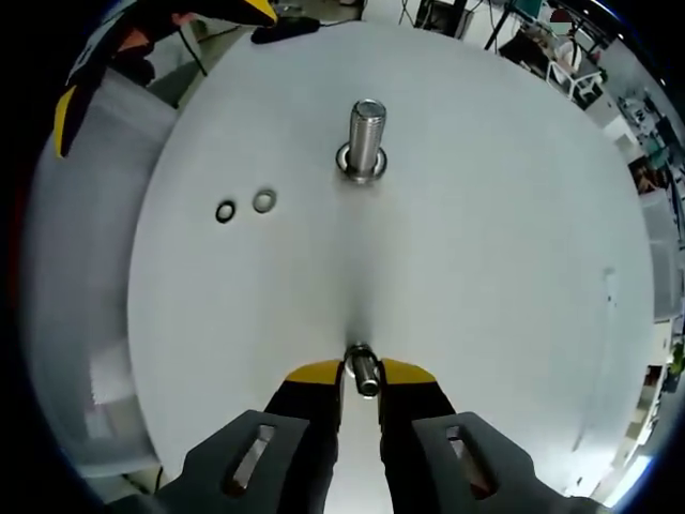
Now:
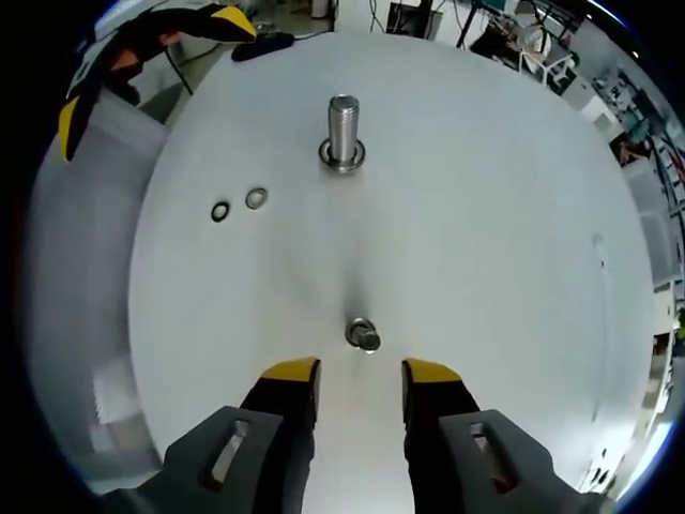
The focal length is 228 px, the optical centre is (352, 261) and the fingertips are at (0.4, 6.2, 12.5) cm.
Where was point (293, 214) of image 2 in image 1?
[303, 224]
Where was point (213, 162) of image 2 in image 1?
[221, 155]
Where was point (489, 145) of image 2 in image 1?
[514, 163]
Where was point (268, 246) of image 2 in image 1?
[274, 256]
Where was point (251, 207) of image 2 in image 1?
[258, 210]
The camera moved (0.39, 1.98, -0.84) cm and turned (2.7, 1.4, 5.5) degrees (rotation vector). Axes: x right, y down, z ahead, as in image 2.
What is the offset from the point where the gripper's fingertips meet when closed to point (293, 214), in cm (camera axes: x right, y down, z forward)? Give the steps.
Same point in image 1: (303, 224)
Lens distortion: small
With the camera's turn undone = (303, 224) rotated by (-2.7, -1.4, -5.5) degrees = (295, 240)
Parallax in y = 240 - 214 = 26 px
Pixels from centre = 240 - 261 = -21 px
Depth = (focal length · move down - pixels from centre · move ahead) / parallax = (228 · 1.98 - (-21) · (-0.84)) / 26 = (451.44 - 17.64) / 26 = 433.8 / 26 = 16.7 cm
Right of the camera ≈ -4.5 cm
Down from the camera ≈ -3.6 cm
Offset = (right, down, depth) - fingertips = (-4.5, -3.6, 16.7) - (0.4, 6.2, 12.5) = (-4.9, -9.8, 4.2) cm
If I closed now, would that point be between the fingertips? no
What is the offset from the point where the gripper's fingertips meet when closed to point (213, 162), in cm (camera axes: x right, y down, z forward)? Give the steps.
Same point in image 1: (221, 155)
Lens distortion: too large to triangulate
Depth by eye ≈ 17.7 cm
Right of the camera ≈ -13.6 cm
Down from the camera ≈ -9.7 cm
Offset = (right, down, depth) - fingertips = (-13.6, -9.7, 17.7) - (0.4, 6.2, 12.5) = (-14.0, -15.9, 5.2) cm
If I closed now, would that point be between the fingertips? no
